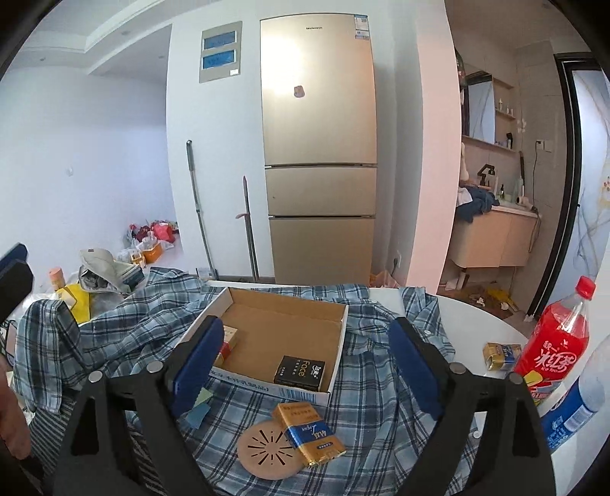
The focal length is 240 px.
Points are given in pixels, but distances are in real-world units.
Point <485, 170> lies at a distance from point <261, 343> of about 176.0 centimetres.
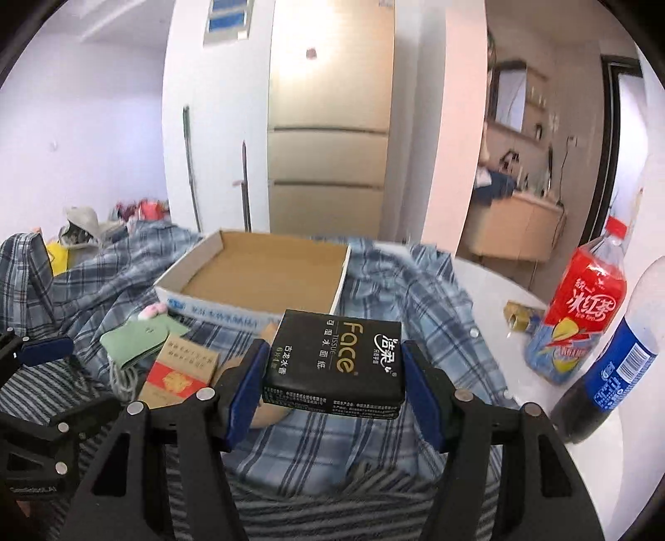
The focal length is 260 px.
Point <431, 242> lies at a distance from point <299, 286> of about 112.5 centimetres.
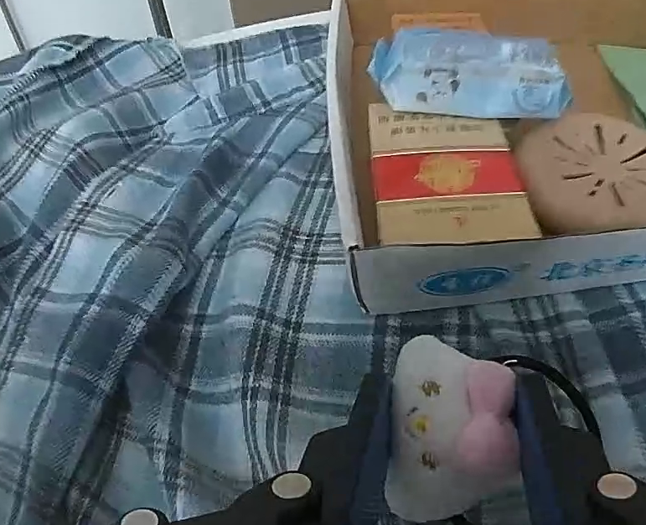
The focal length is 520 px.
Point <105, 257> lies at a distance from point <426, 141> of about 13.5 centimetres.
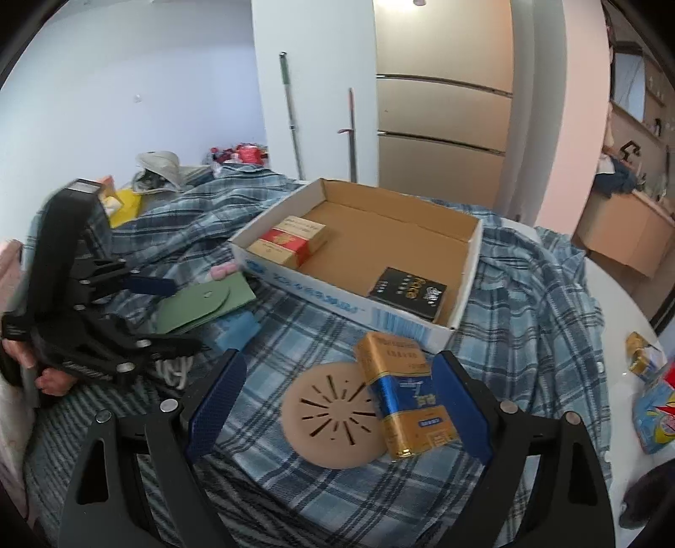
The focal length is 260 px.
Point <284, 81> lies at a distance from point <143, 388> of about 178.9 centimetres.
